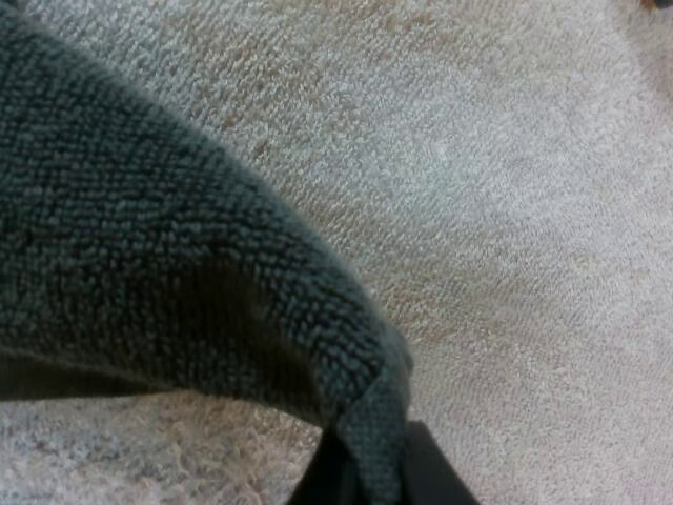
<question>How distant is the surface at (x=455, y=135) from the surface at (x=417, y=319)?
[A] 4.4 centimetres
[B] 7.1 centimetres
[C] 11.5 centimetres</question>
<answer>B</answer>
<question>Is the surface at (x=508, y=357) nearer the camera than the surface at (x=40, y=242), or is it the reverse?
[A] the surface at (x=508, y=357)
[B] the surface at (x=40, y=242)</question>
<answer>B</answer>
<question>How much is the distance from the surface at (x=649, y=230) to the surface at (x=68, y=419)?
[A] 44.5 centimetres
[B] 6.8 centimetres
[C] 12.7 centimetres
[D] 23.8 centimetres</question>
<answer>D</answer>
<question>What's the camera's distance to the surface at (x=68, y=419)?
[A] 5.0 centimetres
[B] 20.6 centimetres
[C] 2.5 centimetres
[D] 10.1 centimetres</question>
<answer>B</answer>
<question>Estimate the distance from the camera to the surface at (x=573, y=417).
[A] 27.3 centimetres
[B] 92.7 centimetres
[C] 14.8 centimetres
[D] 50.3 centimetres</question>
<answer>A</answer>
<question>Can you tell how far the surface at (x=649, y=230) is from the camera?
[A] 27.6 centimetres
[B] 13.8 centimetres</question>
<answer>A</answer>
<question>Distance from the surface at (x=40, y=242) to the surface at (x=508, y=357)?
[A] 59.8 centimetres
[B] 108.9 centimetres
[C] 18.1 centimetres
[D] 32.9 centimetres</question>
<answer>C</answer>
<question>The surface at (x=455, y=135) is how far from the camera?
[A] 24.2 centimetres
[B] 52.2 centimetres</question>
<answer>A</answer>
